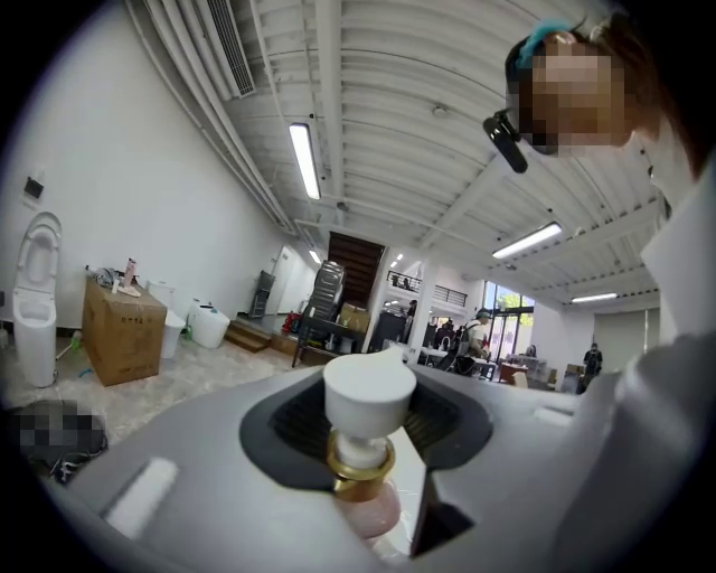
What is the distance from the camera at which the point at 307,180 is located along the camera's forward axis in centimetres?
188.8

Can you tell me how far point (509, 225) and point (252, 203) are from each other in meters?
4.214

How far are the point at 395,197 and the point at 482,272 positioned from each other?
270.5 centimetres

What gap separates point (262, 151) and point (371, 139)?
162.8 centimetres

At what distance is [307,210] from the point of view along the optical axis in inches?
129.52

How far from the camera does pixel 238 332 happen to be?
8.445 feet

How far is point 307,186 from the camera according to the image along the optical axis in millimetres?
1995

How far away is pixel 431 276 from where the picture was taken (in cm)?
322.7

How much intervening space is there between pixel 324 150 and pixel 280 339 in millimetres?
3052

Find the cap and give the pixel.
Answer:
(369, 394)

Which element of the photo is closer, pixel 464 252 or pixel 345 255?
pixel 464 252

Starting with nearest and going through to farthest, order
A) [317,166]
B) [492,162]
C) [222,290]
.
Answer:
[492,162]
[317,166]
[222,290]

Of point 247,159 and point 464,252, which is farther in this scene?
point 464,252

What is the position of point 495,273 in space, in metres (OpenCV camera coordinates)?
(3.166, -0.288, 3.384)

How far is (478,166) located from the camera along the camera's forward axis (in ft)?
4.425

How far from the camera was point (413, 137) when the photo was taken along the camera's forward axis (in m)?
1.311

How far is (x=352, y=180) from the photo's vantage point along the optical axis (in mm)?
2178

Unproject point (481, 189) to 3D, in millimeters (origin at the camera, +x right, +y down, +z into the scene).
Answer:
(1310, -1051, 1462)
